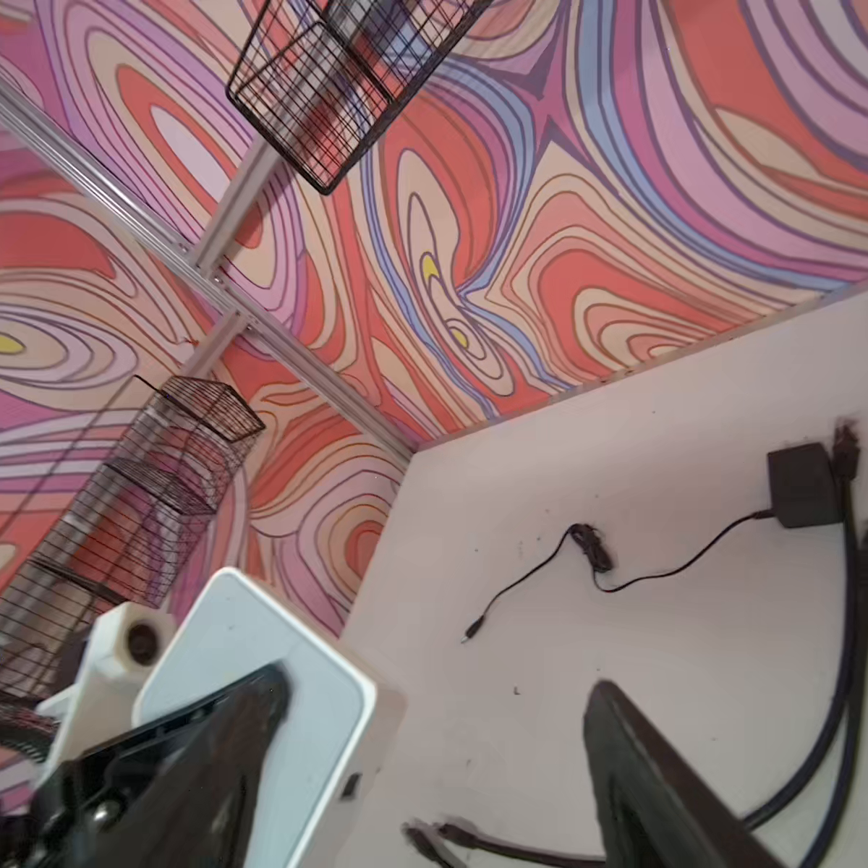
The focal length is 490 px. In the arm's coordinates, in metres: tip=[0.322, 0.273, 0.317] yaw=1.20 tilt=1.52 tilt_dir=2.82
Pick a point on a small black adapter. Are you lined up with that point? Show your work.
Small black adapter: at (803, 490)
Going straight down, the gripper lands: below the image
Error right in the image ≈ 0.117 m
Error up in the image ≈ 0.213 m
Image right, in the arm's axes = (cos(yaw), sin(yaw)) = (cos(1.20), sin(1.20)) = (0.362, 0.932)
Image up, in the arm's axes = (-sin(yaw), cos(yaw)) = (-0.932, 0.362)
Move = error right × image right + error up × image up = 0.117 × (0.362, 0.932) + 0.213 × (-0.932, 0.362) = (-0.156, 0.186) m
New position = tip + move = (0.322, 0.273) + (-0.156, 0.186) = (0.166, 0.459) m
Length of the move = √((-0.156)² + 0.186²) = 0.243 m
Lined up (within 0.02 m)? 0.243 ≥ 0.02, so no
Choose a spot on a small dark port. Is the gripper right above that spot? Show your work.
Small dark port: at (351, 786)
Going straight down, the gripper lands: below the image
Error right in the image ≈ -0.071 m
Error up in the image ≈ 0.026 m
Image right, in the arm's axes = (cos(yaw), sin(yaw)) = (cos(1.20), sin(1.20)) = (0.362, 0.932)
Image up, in the arm's axes = (-sin(yaw), cos(yaw)) = (-0.932, 0.362)
Move = error right × image right + error up × image up = -0.071 × (0.362, 0.932) + 0.026 × (-0.932, 0.362) = (-0.050, -0.057) m
New position = tip + move = (0.322, 0.273) + (-0.050, -0.057) = (0.272, 0.216) m
Length of the move = √((-0.050)² + (-0.057)²) = 0.076 m
Lined up (within 0.02 m)? 0.076 ≥ 0.02, so no
